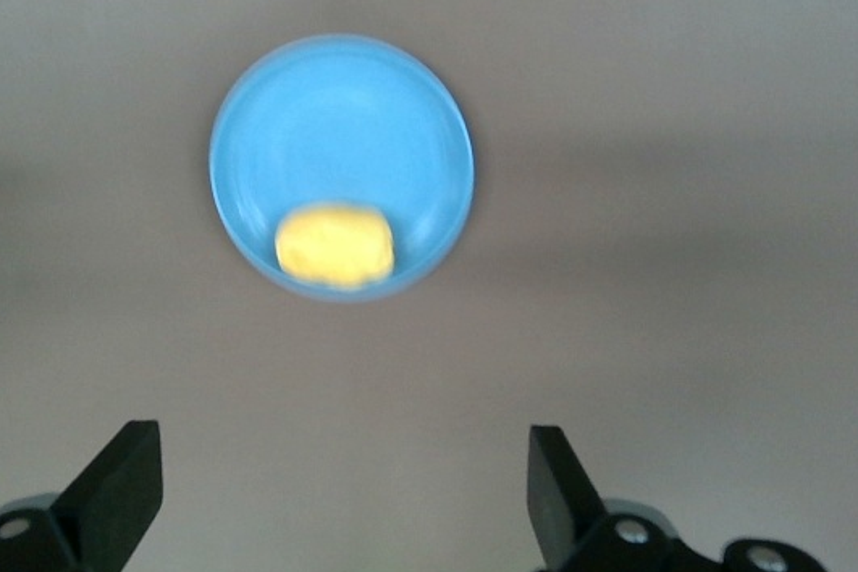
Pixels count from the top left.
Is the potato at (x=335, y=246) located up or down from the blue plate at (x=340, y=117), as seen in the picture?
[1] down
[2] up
[1] down

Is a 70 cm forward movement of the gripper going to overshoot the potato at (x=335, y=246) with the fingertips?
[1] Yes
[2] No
[1] Yes

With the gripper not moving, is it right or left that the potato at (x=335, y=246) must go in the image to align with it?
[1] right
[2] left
[1] right

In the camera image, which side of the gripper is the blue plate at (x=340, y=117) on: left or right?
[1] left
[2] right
[1] left

